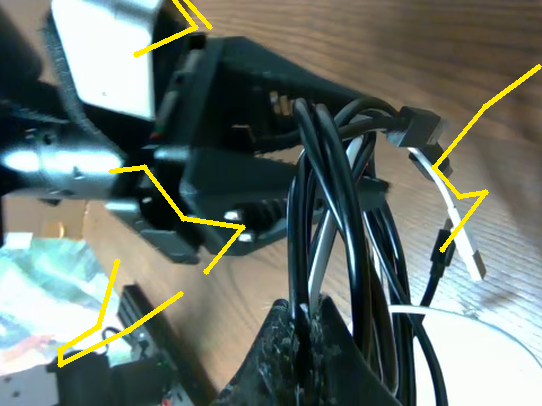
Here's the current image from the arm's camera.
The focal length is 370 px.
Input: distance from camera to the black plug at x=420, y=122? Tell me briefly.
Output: I'd estimate 15 centimeters.
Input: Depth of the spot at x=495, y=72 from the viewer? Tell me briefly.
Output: 24 centimeters.
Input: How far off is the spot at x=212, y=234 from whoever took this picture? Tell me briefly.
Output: Looks like 15 centimeters.
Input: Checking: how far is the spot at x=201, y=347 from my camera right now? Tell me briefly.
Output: Depth: 49 centimeters.
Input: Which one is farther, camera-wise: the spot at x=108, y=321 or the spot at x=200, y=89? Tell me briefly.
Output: The spot at x=108, y=321 is farther.
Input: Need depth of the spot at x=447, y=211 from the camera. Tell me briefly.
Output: About 26 centimeters from the camera.
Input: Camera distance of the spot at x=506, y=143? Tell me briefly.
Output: The camera is 23 centimeters from the spot at x=506, y=143.
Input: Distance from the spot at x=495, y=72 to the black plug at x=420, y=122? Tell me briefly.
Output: Looks like 14 centimeters.
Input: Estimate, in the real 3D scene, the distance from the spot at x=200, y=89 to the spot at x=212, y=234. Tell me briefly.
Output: Looks like 6 centimeters.
